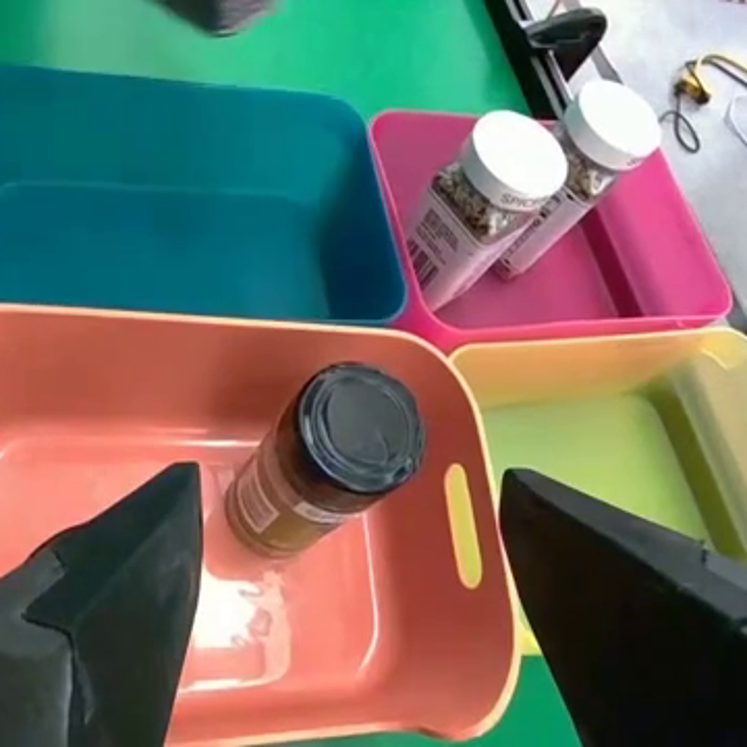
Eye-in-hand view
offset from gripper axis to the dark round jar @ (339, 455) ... right 0.4 cm, then down 4.0 cm
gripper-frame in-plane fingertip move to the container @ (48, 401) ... left 11.1 cm, then down 5.1 cm
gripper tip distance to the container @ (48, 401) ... 20.1 cm
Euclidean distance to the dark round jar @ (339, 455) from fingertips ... 9.9 cm
